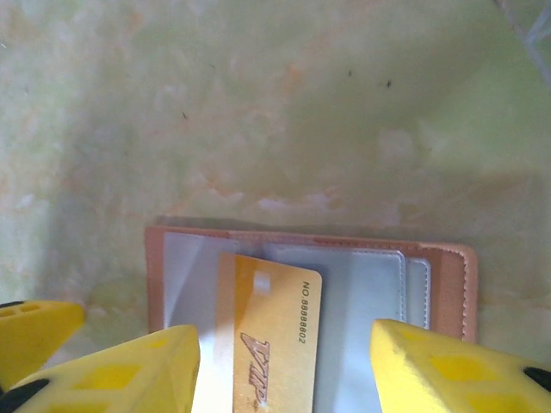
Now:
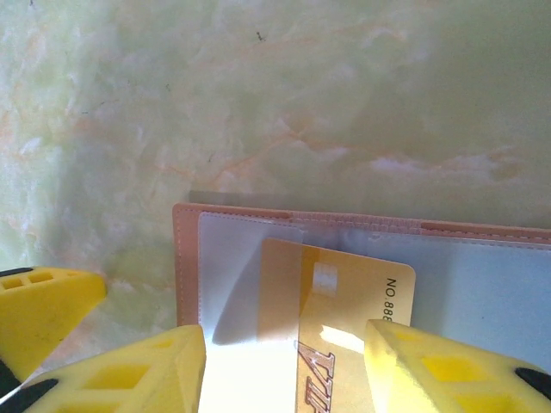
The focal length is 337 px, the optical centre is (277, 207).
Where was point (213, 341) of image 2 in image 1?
hidden
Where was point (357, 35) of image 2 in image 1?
[244, 115]
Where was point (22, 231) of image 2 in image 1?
[18, 272]
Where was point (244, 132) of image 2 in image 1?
[178, 185]
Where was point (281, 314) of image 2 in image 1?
[208, 319]
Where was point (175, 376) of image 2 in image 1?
on the gripper
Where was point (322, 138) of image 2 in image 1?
[227, 187]
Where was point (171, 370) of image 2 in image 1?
on the gripper
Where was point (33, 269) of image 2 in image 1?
[24, 302]
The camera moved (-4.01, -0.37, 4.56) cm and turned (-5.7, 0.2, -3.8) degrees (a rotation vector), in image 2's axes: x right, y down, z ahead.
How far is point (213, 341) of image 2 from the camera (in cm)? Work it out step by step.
In image 1: hidden, so can't triangulate
Estimated depth ≈ 14.9 cm
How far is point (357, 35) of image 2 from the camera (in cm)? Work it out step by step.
In image 1: (244, 115)
Lens distortion: small
Without the rotation = (244, 115) rotated by (5.7, -0.2, 3.8) degrees = (249, 76)
Shift in x = 249 - 357 = -108 px
Pixels from centre = 249 - 277 = -28 px
Depth = (focal length · move right - pixels from centre · move ahead) / shift = (337 · (-4.01) - (-28) · 4.56) / (-108) = (-1351.37 - (-127.68)) / (-108) = -1223.69 / (-108) = 11.3 cm
